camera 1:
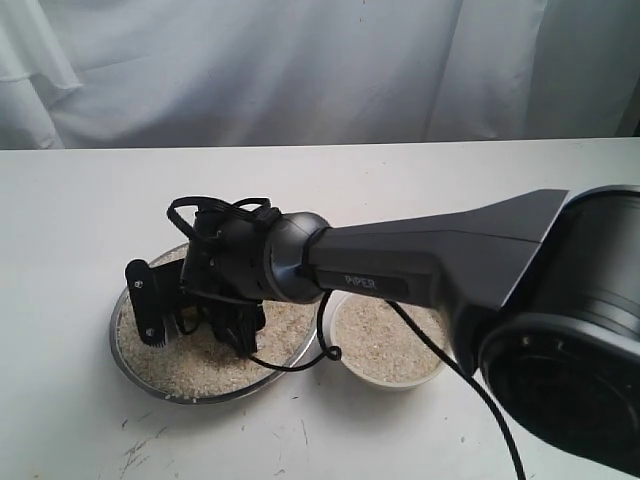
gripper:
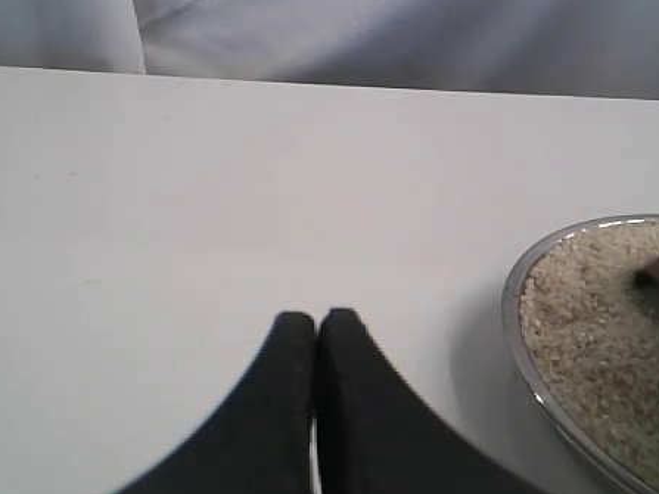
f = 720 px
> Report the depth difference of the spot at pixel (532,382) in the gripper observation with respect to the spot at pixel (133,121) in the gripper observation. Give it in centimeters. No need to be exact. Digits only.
-25
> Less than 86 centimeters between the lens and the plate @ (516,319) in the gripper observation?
yep
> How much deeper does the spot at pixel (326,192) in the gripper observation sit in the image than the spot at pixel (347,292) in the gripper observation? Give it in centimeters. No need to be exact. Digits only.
8
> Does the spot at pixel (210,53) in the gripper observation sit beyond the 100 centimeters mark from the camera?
nope
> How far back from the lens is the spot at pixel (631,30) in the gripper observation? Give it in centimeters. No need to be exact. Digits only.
80
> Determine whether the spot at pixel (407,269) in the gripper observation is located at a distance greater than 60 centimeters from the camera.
nope
